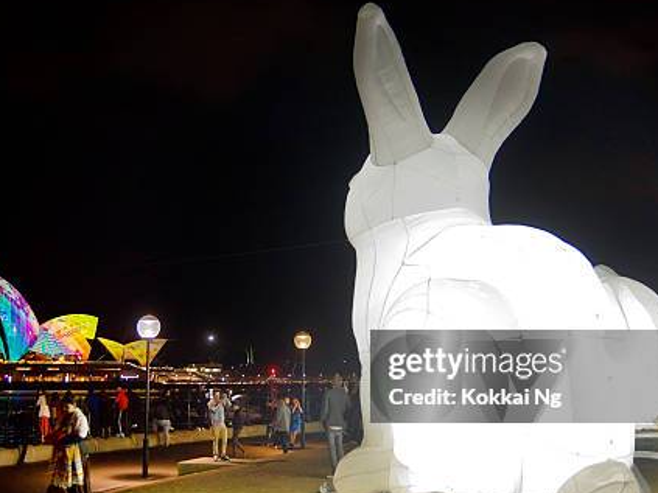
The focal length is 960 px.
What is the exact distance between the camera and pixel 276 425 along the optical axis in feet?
74.0

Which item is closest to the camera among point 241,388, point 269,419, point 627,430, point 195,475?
point 627,430

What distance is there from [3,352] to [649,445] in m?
45.0

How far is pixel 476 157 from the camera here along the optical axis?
1285cm

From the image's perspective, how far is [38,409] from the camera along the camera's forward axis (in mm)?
21794

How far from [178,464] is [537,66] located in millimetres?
10630

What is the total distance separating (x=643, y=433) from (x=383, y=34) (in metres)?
18.4

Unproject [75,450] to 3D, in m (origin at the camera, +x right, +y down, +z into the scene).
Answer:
(-3.02, 2.43, 11.23)

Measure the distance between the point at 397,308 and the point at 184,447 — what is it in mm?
15095

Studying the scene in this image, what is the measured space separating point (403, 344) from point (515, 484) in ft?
6.77

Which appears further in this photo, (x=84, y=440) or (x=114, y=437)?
(x=114, y=437)

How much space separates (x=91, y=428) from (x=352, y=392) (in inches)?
312

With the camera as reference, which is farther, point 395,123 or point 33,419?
point 33,419

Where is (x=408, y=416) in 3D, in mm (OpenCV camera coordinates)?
(934, 1999, 11282)

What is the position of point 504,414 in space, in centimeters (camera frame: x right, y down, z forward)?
(209, 200, 1143)

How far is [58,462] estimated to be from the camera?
36.6ft

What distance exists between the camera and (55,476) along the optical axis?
1110 cm

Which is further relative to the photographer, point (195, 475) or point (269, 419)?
point (269, 419)

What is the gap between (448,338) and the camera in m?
11.4

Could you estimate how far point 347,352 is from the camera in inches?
2983

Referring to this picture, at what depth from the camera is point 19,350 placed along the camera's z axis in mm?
58187

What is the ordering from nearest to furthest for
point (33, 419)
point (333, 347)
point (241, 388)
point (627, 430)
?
1. point (627, 430)
2. point (33, 419)
3. point (241, 388)
4. point (333, 347)

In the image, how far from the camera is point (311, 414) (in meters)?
35.9
